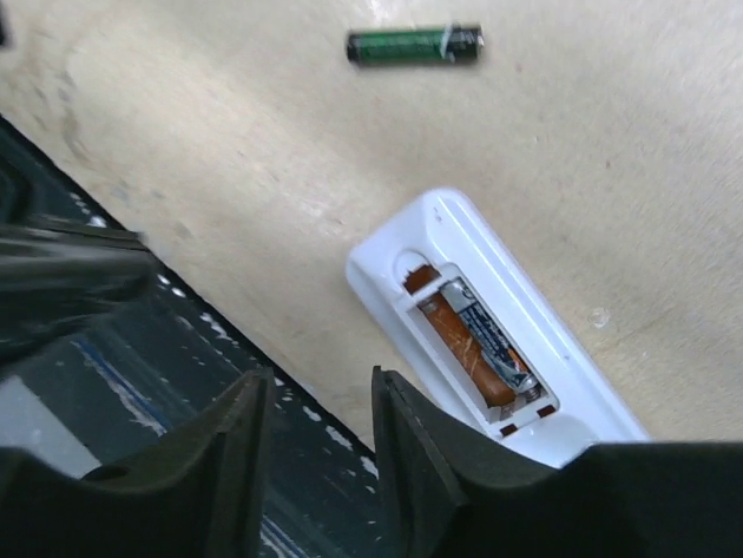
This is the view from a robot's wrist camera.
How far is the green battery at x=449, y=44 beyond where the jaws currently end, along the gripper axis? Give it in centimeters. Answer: About 8 cm.
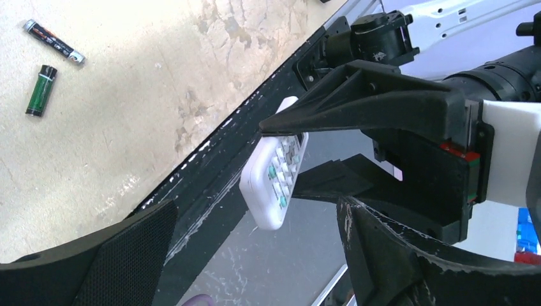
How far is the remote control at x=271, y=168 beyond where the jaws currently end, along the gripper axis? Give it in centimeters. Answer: About 3 cm.
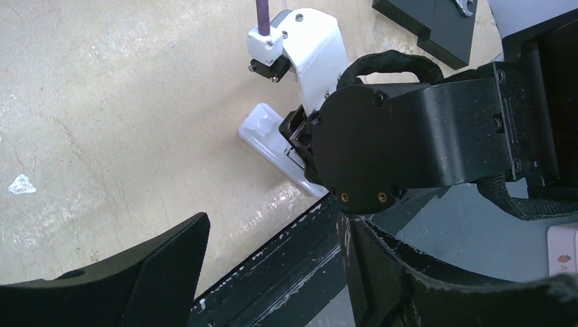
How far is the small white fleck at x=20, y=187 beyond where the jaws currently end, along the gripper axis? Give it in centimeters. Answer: About 7 cm.
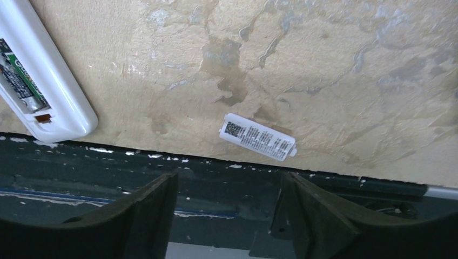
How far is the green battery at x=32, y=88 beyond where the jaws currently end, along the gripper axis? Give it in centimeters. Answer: About 4 cm.
